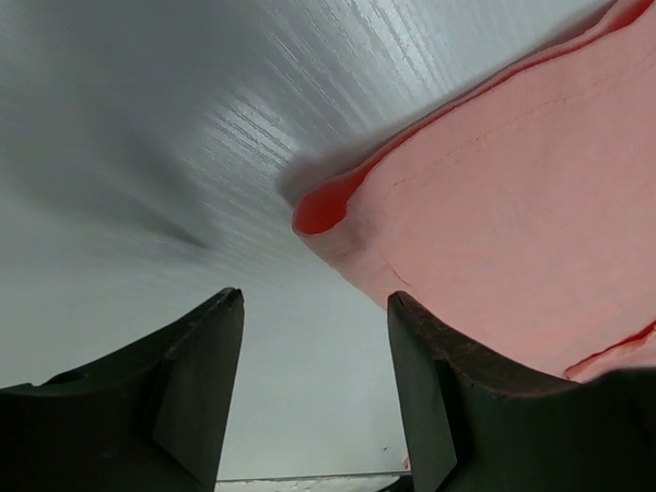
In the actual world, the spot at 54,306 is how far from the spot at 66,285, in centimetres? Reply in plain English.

The vector from the spot at 54,306 to the spot at 66,285 has a length of 1.1 cm.

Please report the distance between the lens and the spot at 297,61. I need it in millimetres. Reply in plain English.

The distance between the lens and the spot at 297,61 is 112 mm.

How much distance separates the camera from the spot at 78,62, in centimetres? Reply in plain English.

Seen from the camera, the spot at 78,62 lies at a depth of 9.7 cm.

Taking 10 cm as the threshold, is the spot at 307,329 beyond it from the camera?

Yes.

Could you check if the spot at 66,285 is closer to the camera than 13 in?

Yes.

